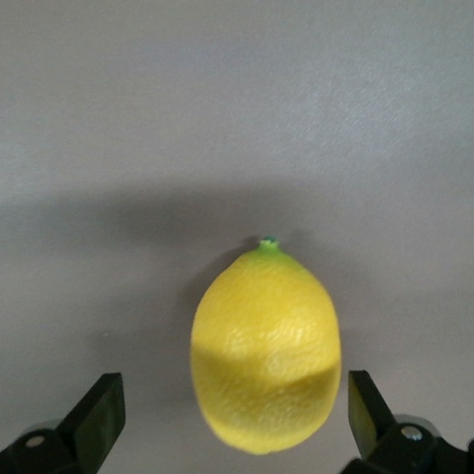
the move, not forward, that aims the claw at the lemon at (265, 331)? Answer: right: 0.5 inches, up: 1.2 inches
